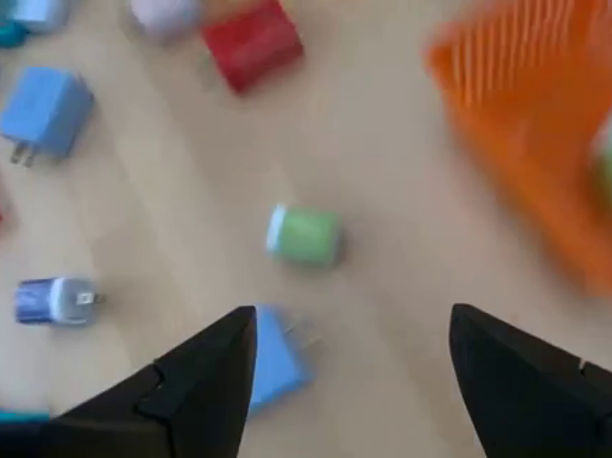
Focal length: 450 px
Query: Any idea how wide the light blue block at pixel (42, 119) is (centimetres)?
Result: 5.0
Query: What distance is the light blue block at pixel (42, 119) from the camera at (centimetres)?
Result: 30.7
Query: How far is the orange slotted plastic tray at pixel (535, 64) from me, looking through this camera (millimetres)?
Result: 253
